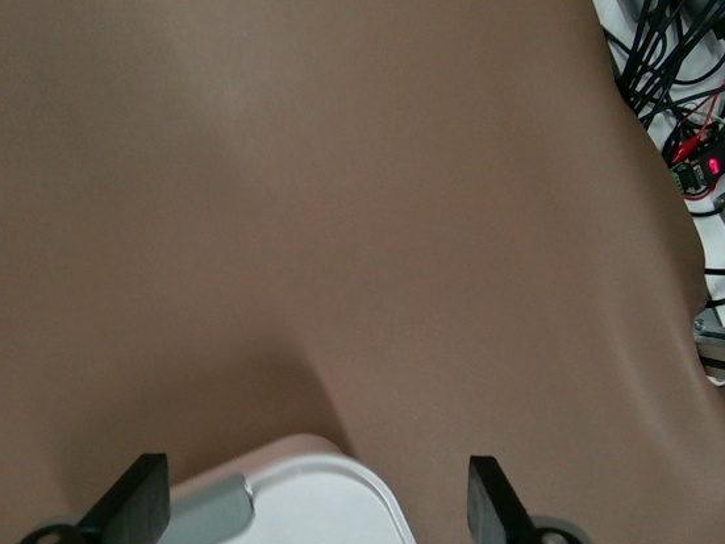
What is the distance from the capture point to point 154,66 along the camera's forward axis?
1.503 feet

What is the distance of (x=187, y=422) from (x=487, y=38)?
0.461 metres

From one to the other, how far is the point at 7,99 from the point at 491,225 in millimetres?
453

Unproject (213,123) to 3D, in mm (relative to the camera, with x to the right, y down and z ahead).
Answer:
(-136, -135, 465)

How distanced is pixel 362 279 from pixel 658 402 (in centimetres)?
33.2

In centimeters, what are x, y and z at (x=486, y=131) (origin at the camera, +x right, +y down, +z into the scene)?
(11.9, -13.6, 50.0)

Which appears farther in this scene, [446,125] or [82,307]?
[446,125]

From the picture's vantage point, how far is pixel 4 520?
0.437 meters

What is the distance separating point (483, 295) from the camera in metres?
0.499

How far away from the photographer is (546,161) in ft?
1.668

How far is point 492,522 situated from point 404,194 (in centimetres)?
39.1

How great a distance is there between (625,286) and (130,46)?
524mm

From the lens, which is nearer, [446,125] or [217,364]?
[217,364]

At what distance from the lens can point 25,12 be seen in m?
0.443

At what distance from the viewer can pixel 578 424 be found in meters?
0.512

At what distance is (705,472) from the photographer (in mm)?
529

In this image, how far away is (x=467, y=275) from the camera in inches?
19.57

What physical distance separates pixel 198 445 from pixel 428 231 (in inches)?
11.60

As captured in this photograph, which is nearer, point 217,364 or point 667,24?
point 217,364

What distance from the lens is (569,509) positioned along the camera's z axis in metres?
0.510

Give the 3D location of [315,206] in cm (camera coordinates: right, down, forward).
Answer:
(-4.4, -6.1, 47.7)
